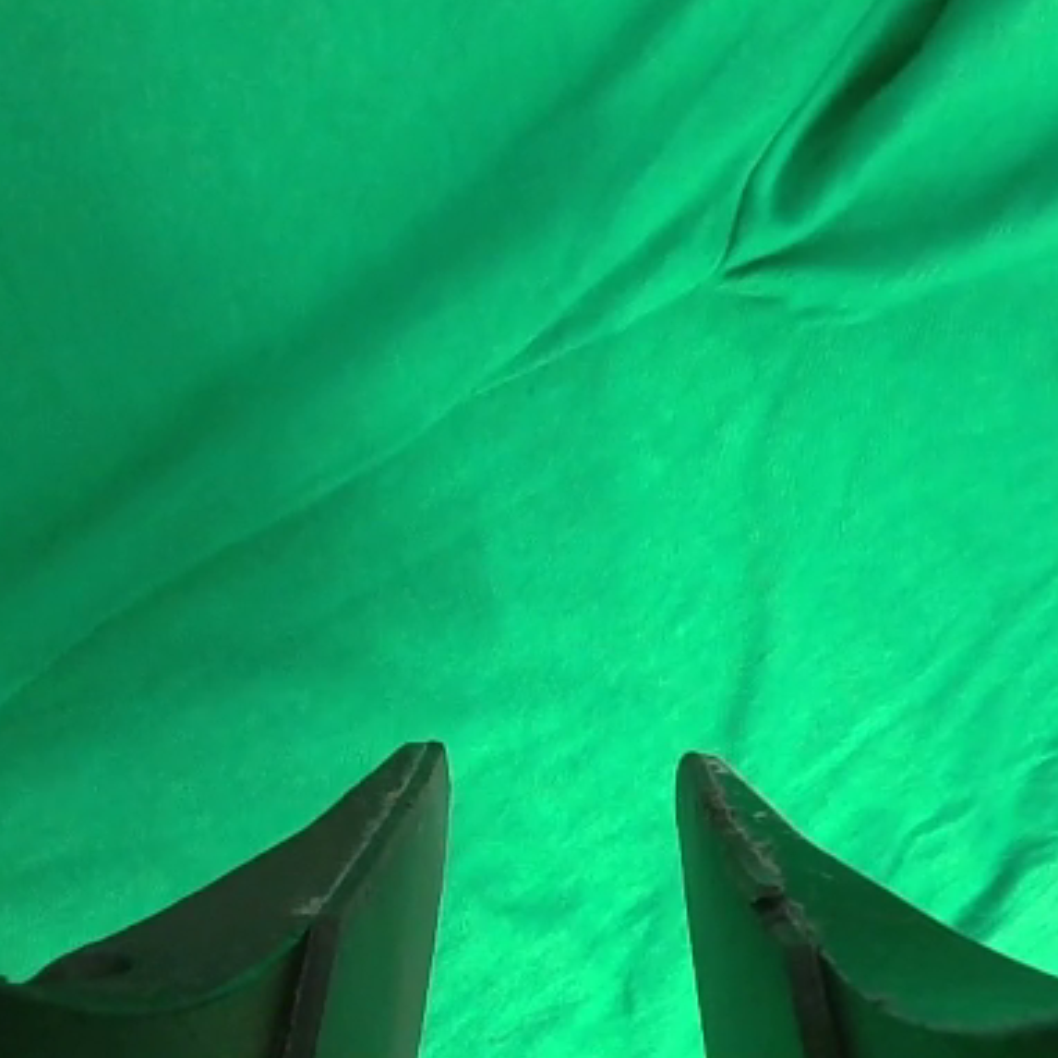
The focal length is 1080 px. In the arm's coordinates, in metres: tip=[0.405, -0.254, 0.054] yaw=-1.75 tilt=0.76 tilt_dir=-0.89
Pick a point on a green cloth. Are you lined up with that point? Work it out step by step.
Green cloth: pixel (234, 380)
Going straight down, the gripper lands at: (439, 692)
Error right in the picture ≈ -0.031 m
Error up in the picture ≈ 0.052 m
Picture right, in the arm's axes = (cos(yaw), sin(yaw)) = (cos(-1.75), sin(-1.75)) = (-0.178, -0.984)
Picture up, in the arm's axes = (-sin(yaw), cos(yaw)) = (0.984, -0.178)
Move = error right × picture right + error up × picture up = -0.031 × (-0.178, -0.984) + 0.052 × (0.984, -0.178) = (0.057, 0.021) m
Goal = tip + move = (0.405, -0.254) + (0.057, 0.021) = (0.462, -0.233) m
Length of the move = √(0.057² + 0.021²) = 0.061 m
Lined up (within 0.02 m)? 0.061 ≥ 0.02, so no
